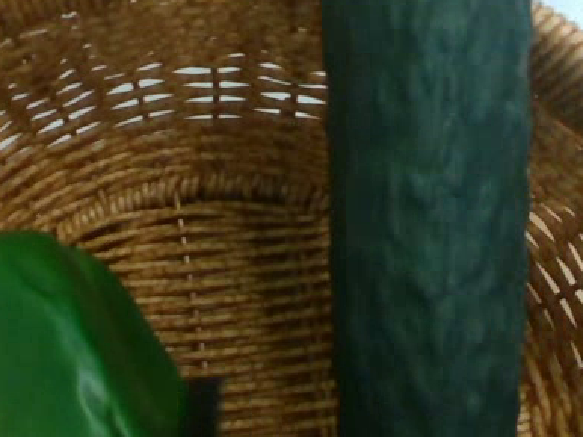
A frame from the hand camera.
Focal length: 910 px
Relative to the green pepper located at (6, 412), how far back does pixel (100, 182) sit? Measure in millimeters. Roughly is fine. Spell it out. seventy-four millimetres
For this image, is pixel (357, 384) less than 300 millimetres away from the camera? yep
Between pixel (138, 142) and the green pepper located at (6, 412), how far is it? Measure in millimeters. Roughly is fine. Spell it out. ninety-seven millimetres
How far away does pixel (382, 298) sit from the point where this was shot? Measure in millimeters. Roughly is fine. Spell it out. one hundred sixty-nine millimetres
So how far is pixel (357, 384) from pixel (558, 295)? Measure in millimeters. Roughly is fine. Spell it out. eighty-seven millimetres
